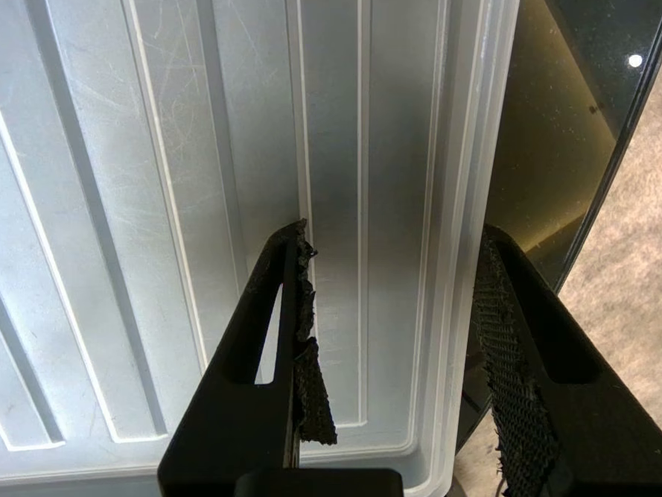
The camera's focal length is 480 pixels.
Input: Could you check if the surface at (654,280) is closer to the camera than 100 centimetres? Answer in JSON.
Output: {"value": true}
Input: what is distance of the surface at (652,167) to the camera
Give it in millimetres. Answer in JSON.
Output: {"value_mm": 563}
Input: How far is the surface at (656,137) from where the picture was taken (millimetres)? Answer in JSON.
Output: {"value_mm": 546}
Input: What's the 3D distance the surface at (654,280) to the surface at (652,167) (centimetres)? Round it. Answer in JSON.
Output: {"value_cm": 17}
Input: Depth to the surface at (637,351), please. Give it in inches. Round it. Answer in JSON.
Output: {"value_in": 27}
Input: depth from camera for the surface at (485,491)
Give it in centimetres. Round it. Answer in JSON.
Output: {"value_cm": 88}
